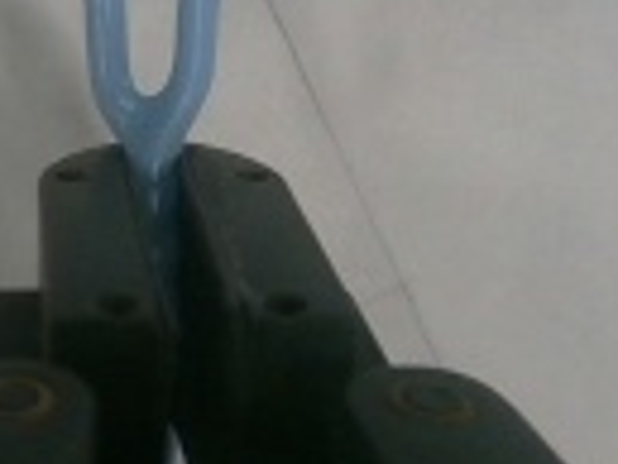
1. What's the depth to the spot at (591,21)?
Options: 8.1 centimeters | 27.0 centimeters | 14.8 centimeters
14.8 centimeters
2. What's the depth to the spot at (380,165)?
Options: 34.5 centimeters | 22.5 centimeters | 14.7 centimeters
14.7 centimeters
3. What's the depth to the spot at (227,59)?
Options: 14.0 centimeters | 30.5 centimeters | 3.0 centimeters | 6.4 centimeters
14.0 centimeters
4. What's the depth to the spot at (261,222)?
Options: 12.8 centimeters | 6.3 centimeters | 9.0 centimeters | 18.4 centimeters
9.0 centimeters
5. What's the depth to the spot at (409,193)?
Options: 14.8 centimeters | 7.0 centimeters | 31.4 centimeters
14.8 centimeters
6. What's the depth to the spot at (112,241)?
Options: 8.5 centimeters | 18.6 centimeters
8.5 centimeters
